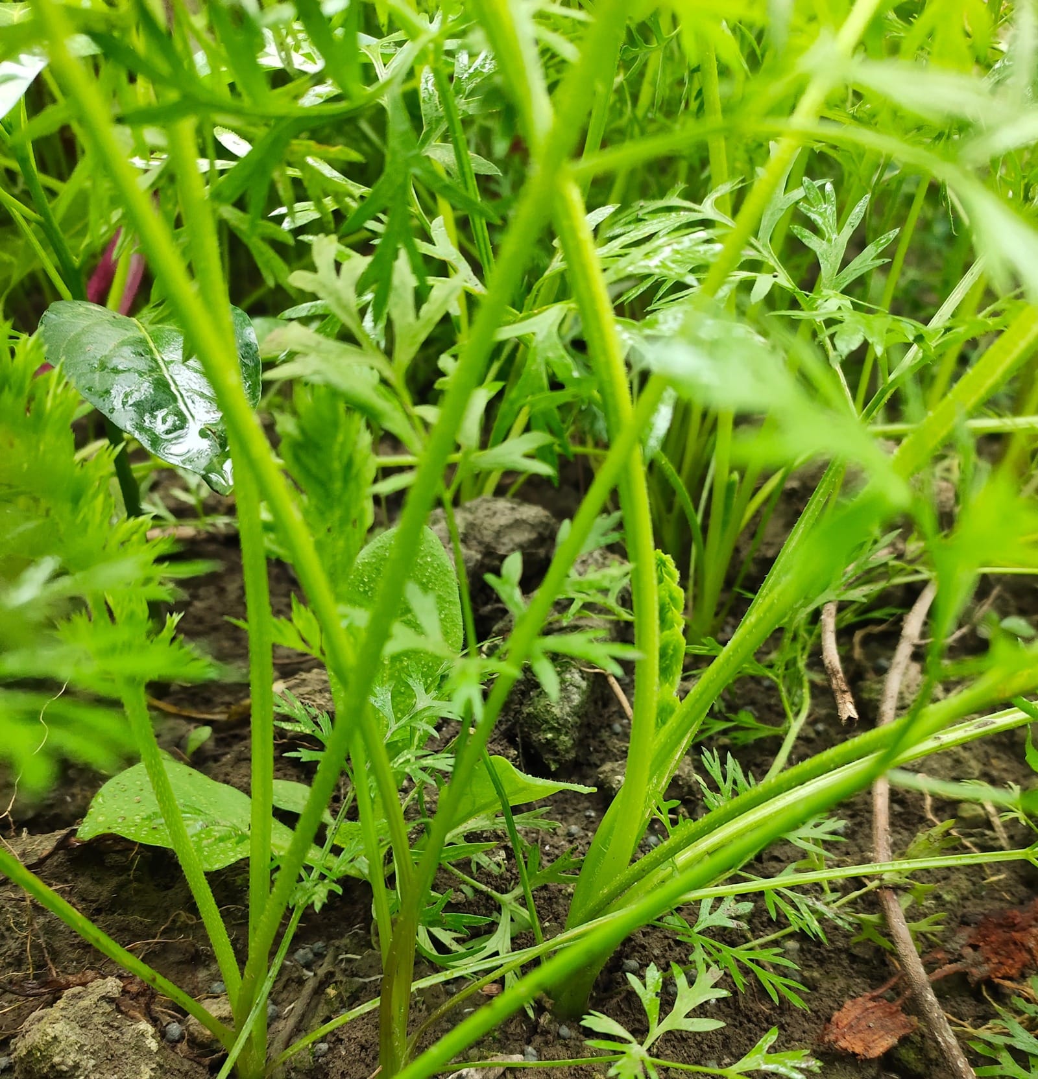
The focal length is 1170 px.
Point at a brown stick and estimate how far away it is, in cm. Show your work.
Pixel: (836, 666)
Opposite edges: (824, 605), (846, 722)
Span in pixels = sqrt((846 - 824)**2 + (722 - 605)**2) = 119 px
Real span ~ 3.6 cm
Depth = focal length * real span / span in pixels = 1170 * 3.6 / 119 = 35.4 cm
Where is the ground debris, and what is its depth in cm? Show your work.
Pixel: (868, 1026)
Opposite edges: (821, 1036), (914, 1017)
Span in pixels = sqrt((914 - 821)**2 + (1036 - 1017)**2) = 95 px
Real span ~ 2.4 cm
Depth = focal length * real span / span in pixels = 1170 * 2.4 / 95 = 29.6 cm
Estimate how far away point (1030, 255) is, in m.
0.182
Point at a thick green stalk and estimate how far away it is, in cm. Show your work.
Pixel: (253, 587)
Opposite edges: (182, 121), (260, 1066)
Span in pixels = sqrt((260 - 182)**2 + (1066 - 121)**2) = 948 px
Real span ~ 19.9 cm
Depth = focal length * real span / span in pixels = 1170 * 19.9 / 948 = 24.6 cm
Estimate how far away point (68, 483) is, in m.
0.229
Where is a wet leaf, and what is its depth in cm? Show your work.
Pixel: (198, 812)
Opposite edges: (94, 801), (290, 833)
Span in pixels = sqrt((290 - 94)**2 + (833 - 801)**2) = 199 px
Real span ~ 5.2 cm
Depth = focal length * real span / span in pixels = 1170 * 5.2 / 199 = 30.6 cm
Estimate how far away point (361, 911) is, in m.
0.317
